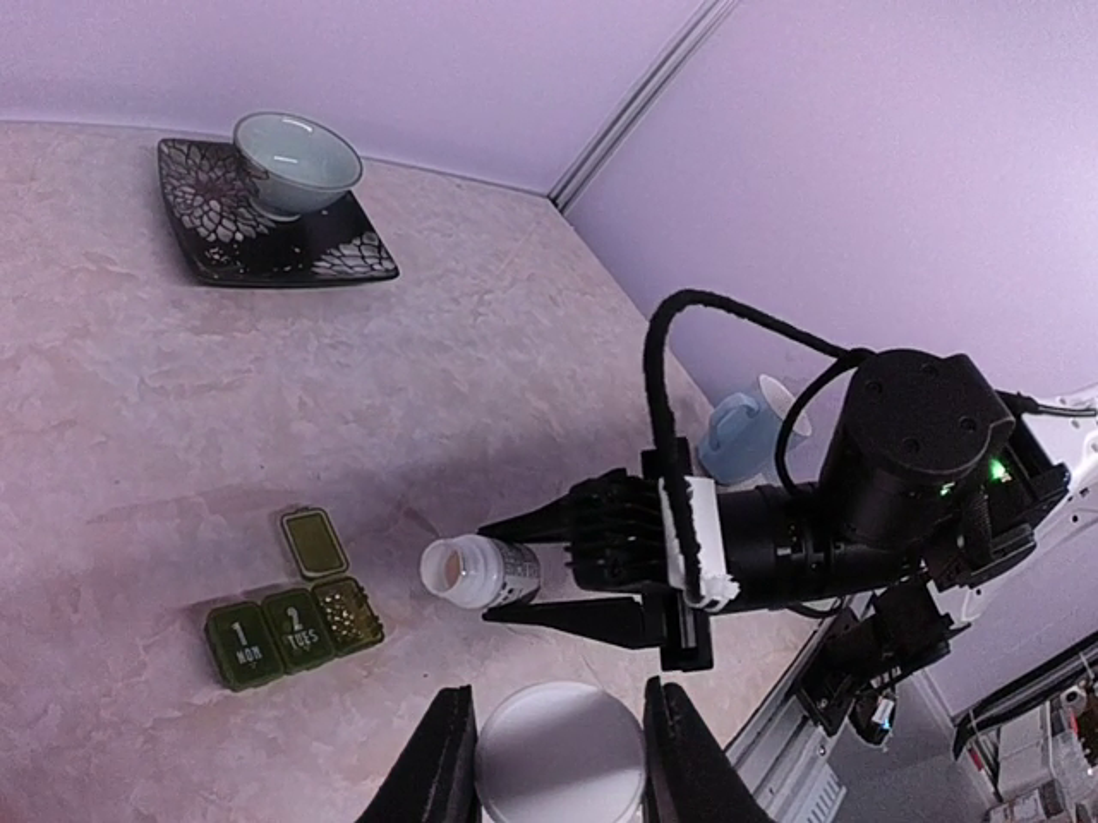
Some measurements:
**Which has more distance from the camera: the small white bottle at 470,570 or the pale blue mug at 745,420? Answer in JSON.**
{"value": "pale blue mug"}

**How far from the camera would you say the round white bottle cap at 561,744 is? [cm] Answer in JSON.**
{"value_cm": 8.3}

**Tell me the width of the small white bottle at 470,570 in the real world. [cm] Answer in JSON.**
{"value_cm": 3.1}

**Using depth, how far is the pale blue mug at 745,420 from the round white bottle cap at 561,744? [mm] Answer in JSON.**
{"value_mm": 547}

